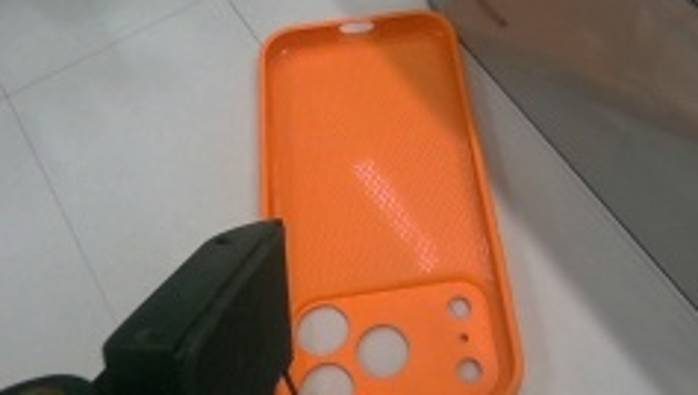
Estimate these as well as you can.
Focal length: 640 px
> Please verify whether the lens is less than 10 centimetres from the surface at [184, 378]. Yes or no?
yes
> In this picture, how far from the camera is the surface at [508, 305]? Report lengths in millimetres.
191 millimetres
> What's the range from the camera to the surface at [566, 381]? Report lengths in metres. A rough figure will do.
0.19 metres
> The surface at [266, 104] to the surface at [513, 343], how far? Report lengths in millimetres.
126 millimetres
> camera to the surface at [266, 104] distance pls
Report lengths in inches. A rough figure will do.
10 inches
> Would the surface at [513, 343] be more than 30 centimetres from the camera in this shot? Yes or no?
no
